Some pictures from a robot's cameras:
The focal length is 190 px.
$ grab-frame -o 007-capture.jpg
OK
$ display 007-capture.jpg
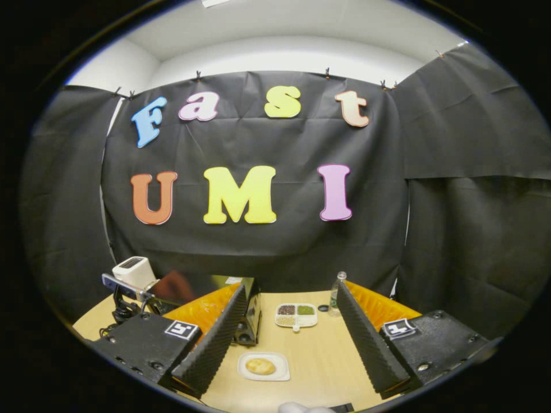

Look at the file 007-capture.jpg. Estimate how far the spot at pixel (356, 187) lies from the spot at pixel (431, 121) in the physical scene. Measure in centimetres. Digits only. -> 59.2
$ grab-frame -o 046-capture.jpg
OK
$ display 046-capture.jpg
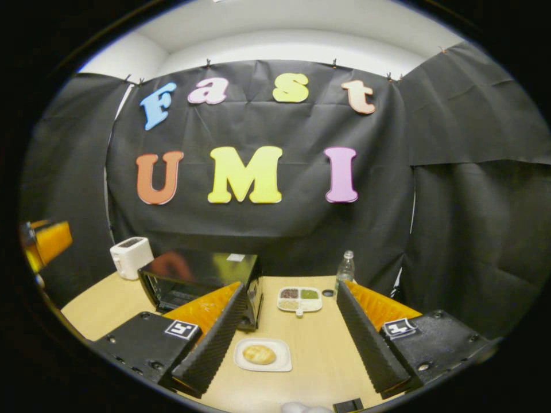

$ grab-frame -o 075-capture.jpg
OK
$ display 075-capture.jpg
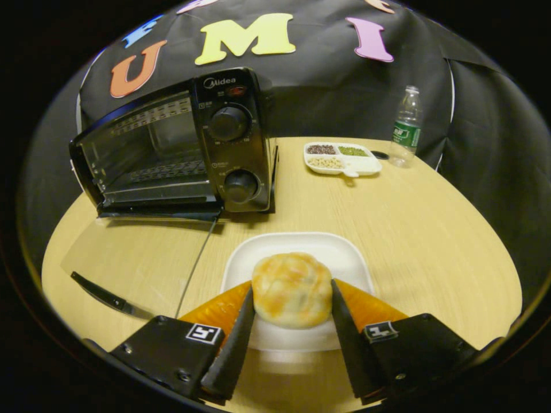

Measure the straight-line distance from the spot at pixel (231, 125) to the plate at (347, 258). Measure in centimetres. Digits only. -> 20.0
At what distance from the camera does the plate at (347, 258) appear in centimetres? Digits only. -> 18.7
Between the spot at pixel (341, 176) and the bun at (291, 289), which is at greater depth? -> spot at pixel (341, 176)
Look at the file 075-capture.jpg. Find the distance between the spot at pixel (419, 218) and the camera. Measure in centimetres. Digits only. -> 22.4
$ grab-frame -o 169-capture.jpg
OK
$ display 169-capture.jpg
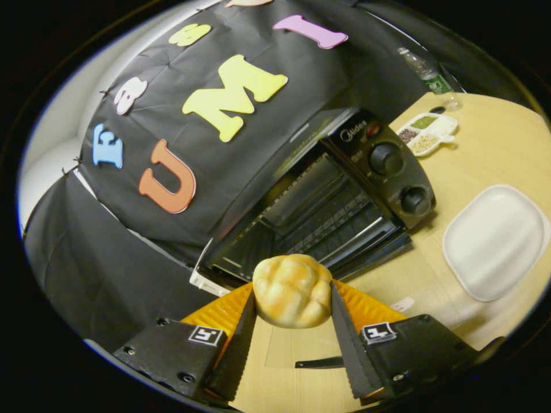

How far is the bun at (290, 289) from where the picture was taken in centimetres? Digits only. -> 11.4
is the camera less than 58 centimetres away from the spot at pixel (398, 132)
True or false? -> true
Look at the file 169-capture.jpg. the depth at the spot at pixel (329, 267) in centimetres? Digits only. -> 27.9
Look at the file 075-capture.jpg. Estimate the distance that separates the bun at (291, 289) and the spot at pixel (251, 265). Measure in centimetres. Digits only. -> 8.3
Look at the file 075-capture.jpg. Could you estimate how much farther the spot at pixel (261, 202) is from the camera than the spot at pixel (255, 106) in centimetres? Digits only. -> 8.1
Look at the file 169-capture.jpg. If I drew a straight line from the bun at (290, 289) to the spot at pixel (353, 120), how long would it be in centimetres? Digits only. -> 17.8
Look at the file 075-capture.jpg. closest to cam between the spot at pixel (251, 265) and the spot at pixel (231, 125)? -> spot at pixel (231, 125)
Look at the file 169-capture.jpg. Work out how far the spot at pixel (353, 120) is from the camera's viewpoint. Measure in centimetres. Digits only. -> 14.9
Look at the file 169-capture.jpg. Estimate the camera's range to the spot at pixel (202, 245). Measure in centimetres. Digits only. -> 89.4
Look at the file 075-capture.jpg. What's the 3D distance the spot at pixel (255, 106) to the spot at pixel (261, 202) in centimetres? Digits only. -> 13.1
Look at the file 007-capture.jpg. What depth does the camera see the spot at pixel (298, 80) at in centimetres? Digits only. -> 80.4
